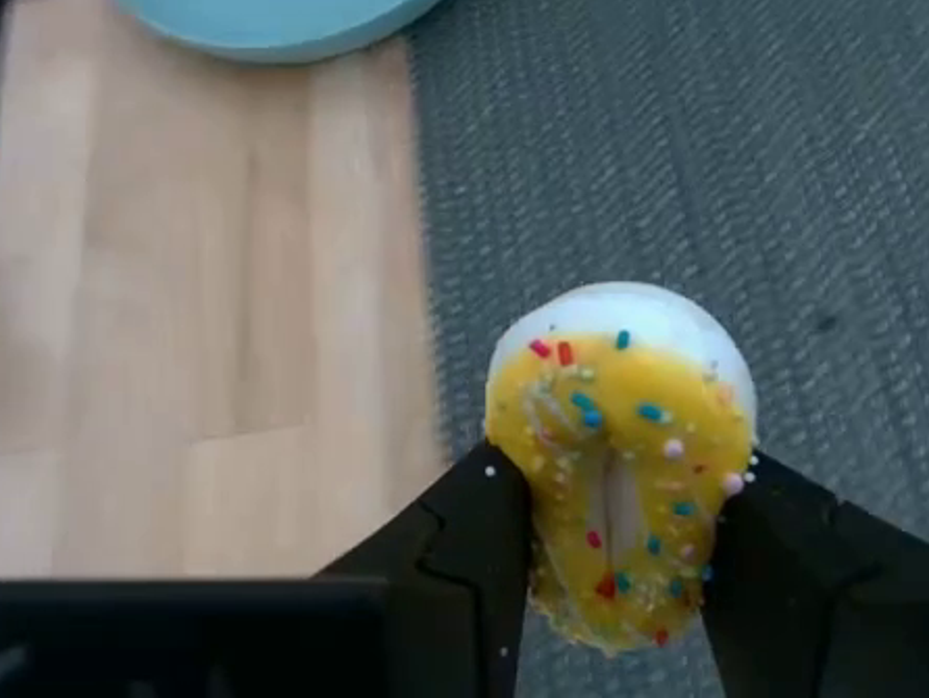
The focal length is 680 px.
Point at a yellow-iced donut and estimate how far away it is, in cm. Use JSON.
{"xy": [621, 399], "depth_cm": 7.4}
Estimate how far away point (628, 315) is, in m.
0.07
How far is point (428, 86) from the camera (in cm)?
26.9
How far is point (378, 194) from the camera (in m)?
0.26
